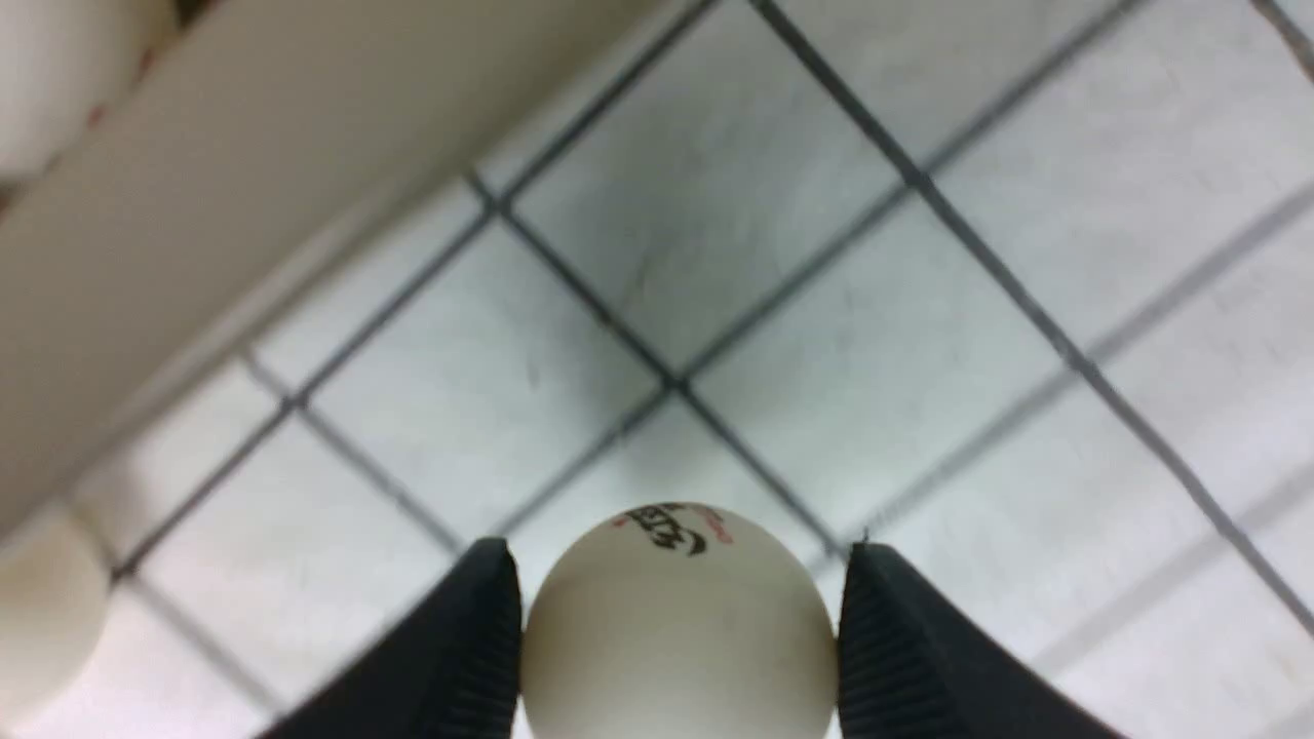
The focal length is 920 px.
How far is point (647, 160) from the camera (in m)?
0.13
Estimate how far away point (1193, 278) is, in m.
0.14
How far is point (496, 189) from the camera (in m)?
0.13
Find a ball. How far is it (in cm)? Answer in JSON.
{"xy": [678, 632], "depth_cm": 10.2}
